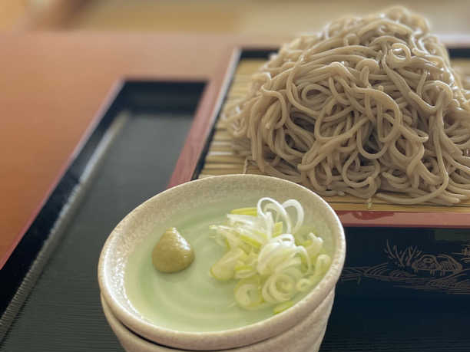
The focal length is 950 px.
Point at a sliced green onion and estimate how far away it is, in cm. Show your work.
Pixel: (269, 254)
Edge pixels: (227, 215), (307, 291)
Apparent size = sqrt((307 - 227)**2 + (291 - 215)**2) = 110 px
Real size ~ 4.4 cm
Distance = focal length * real size / apparent size = 950 * 4.4 / 110 = 38.0 cm
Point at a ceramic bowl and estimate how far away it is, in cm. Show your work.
Pixel: (187, 207)
Edge pixels: (98, 276), (342, 231)
Apparent size = sqrt((342 - 98)**2 + (276 - 231)**2) = 248 px
Real size ~ 10.1 cm
Distance = focal length * real size / apparent size = 950 * 10.1 / 248 = 38.7 cm
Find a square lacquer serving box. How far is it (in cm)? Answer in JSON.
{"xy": [444, 232], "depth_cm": 42.6}
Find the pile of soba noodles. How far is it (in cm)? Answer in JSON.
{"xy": [372, 116], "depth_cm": 45.3}
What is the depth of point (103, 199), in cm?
54.7
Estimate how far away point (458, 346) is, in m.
0.435
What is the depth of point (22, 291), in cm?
47.9
